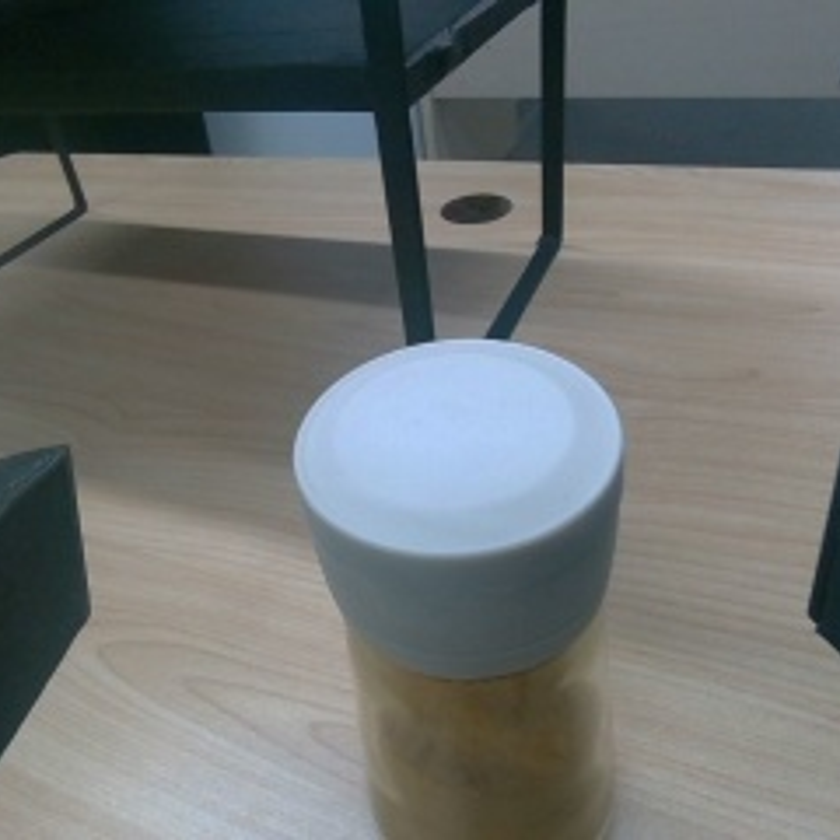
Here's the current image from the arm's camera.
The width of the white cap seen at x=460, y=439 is 66 mm.
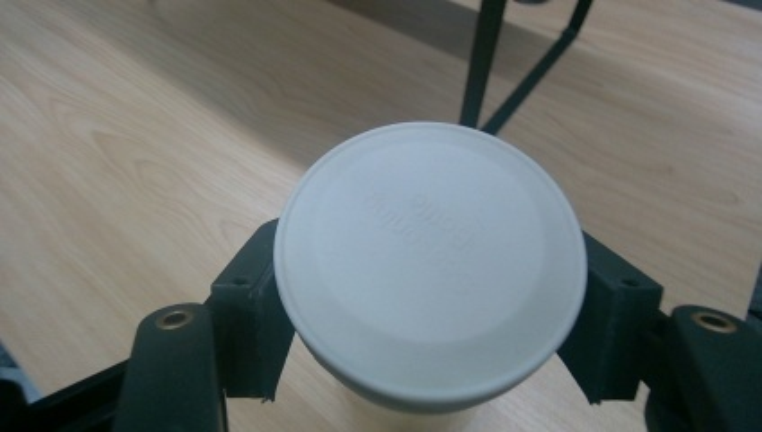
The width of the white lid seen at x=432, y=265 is 61 mm.
